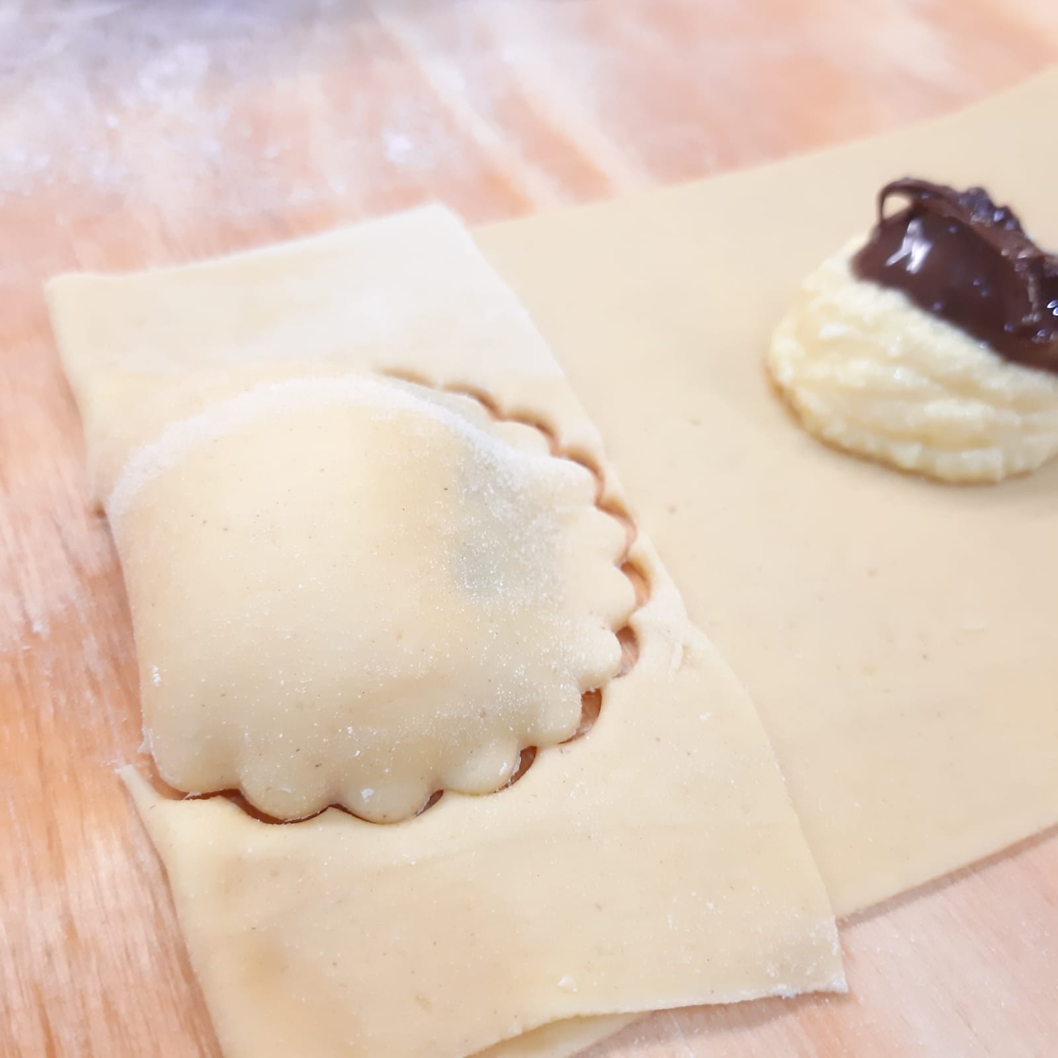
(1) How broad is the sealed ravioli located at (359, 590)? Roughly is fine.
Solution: Around 6 centimetres.
